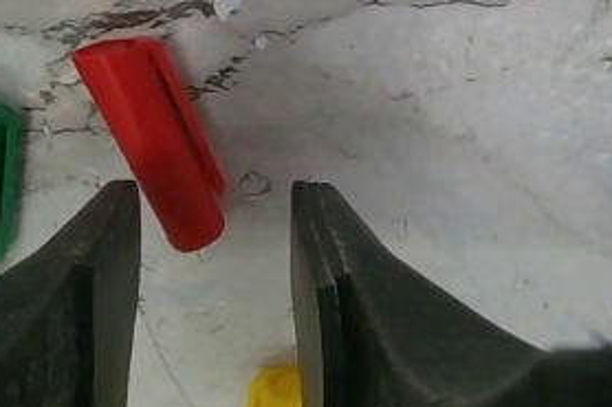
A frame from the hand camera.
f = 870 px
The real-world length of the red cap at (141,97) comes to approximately 0.041 m.
